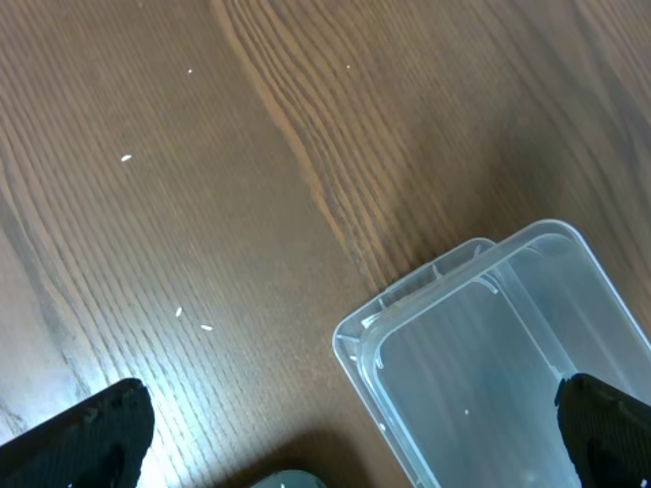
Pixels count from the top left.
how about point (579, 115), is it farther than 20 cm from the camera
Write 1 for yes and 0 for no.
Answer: 1
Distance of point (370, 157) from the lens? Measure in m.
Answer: Roughly 0.333 m.
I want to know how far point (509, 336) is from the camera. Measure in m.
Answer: About 0.315 m.
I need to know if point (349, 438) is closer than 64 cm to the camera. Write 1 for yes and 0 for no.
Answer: 1
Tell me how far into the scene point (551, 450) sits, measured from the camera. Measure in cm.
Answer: It's about 30.5 cm away.
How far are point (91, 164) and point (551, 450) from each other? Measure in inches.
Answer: ~15.1 in
